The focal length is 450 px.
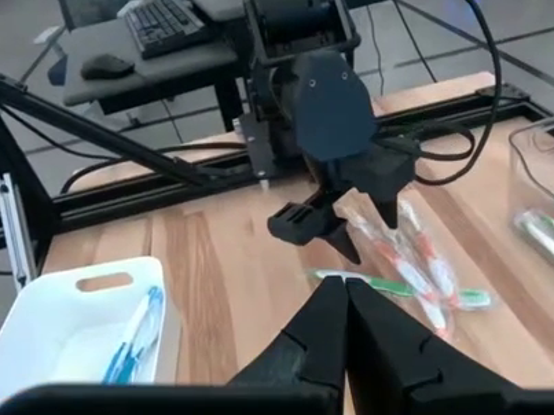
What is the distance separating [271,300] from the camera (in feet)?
1.56

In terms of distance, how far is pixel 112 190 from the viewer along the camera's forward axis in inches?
27.10

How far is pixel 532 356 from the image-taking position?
367 mm

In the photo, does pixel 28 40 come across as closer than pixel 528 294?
No

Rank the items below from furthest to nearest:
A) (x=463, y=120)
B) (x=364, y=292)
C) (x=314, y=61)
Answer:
(x=463, y=120) → (x=314, y=61) → (x=364, y=292)

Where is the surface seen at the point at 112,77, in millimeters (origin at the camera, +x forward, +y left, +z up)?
(951, 341, 269)

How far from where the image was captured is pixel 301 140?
317 millimetres

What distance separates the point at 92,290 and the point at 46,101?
0.25 meters

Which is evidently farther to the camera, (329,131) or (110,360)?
(110,360)

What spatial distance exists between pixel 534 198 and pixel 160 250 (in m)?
0.47

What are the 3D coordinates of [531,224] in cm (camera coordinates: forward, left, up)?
(47.9, -28.3, -1.9)

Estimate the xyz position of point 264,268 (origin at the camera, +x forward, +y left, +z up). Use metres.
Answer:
(0.514, 0.013, -0.071)

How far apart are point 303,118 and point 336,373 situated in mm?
265

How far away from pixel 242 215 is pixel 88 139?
217 mm

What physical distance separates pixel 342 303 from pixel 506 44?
370.9 centimetres

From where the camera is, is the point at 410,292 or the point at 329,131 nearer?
the point at 329,131

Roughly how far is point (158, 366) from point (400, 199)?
0.35 metres

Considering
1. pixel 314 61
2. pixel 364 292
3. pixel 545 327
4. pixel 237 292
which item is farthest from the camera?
pixel 237 292

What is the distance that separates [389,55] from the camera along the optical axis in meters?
3.30

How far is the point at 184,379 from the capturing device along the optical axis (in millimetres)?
416

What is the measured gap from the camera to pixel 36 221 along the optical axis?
24.34 inches

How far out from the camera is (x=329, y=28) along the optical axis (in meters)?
0.36

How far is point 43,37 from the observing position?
12.031 ft
